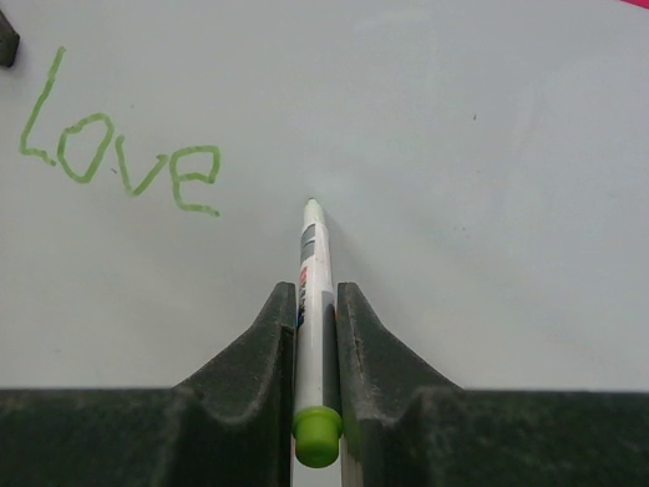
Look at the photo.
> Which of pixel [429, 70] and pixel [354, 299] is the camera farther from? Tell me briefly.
Pixel [429, 70] lies farther out.
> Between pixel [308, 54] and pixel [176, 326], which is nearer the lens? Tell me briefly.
Going with pixel [308, 54].
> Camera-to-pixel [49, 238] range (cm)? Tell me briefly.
About 24.2 centimeters.
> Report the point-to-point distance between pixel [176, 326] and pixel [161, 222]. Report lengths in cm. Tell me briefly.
Roughly 5.1 centimeters in a straight line.
